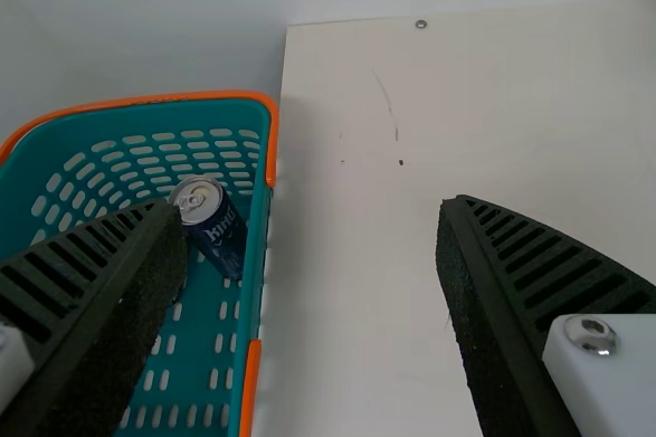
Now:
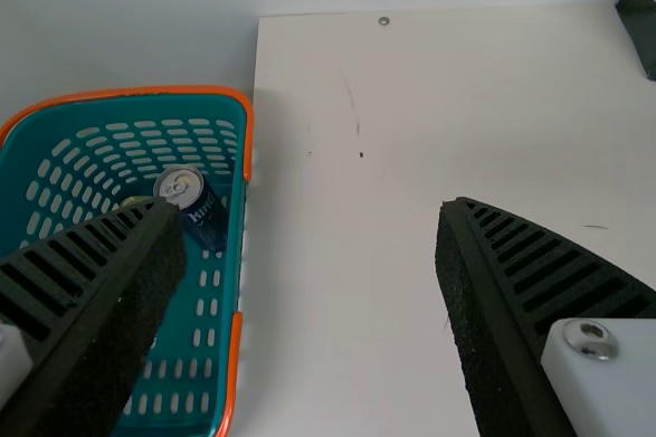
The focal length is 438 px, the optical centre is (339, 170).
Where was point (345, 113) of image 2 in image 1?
[381, 119]
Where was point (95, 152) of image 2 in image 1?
[111, 169]
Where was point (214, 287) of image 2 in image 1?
[234, 320]
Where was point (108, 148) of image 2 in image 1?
[126, 164]
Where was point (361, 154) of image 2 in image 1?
[400, 162]
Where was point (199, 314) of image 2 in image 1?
[217, 351]
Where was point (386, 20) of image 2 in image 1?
[423, 23]
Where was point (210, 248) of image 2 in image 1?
[232, 276]
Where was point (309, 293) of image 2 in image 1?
[342, 322]
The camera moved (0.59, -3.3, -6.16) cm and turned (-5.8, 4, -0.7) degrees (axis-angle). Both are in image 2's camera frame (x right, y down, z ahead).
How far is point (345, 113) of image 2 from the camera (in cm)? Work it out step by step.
Same point in image 1: (381, 119)
Lens distortion: small
With the camera's turn undone = (381, 119) rotated by (5.8, -4, 0.7) degrees = (352, 74)
Disparity in y = 74 − 113 = -39 px
Pixels from centre = 74 − 170 = -96 px
Depth = (focal length × move down − pixels from centre × move ahead) / disparity = (438 × (-3.3) − (-96) × (-6.16)) / (-39) = (-1445.4 − 591.36) / (-39) = -2036.76 / (-39) = 52.2 cm
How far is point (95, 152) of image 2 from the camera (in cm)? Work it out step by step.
Same point in image 1: (111, 169)
Lens distortion: small
With the camera's turn undone = (111, 169) rotated by (5.8, -4, 0.7) degrees = (69, 120)
Disparity in y = 120 − 152 = -32 px
Pixels from centre = 120 − 170 = -50 px
Depth = (focal length × move down − pixels from centre × move ahead) / disparity = (438 × (-3.3) − (-50) × (-6.16)) / (-32) = (-1445.4 − 308) / (-32) = -1753.4 / (-32) = 54.8 cm
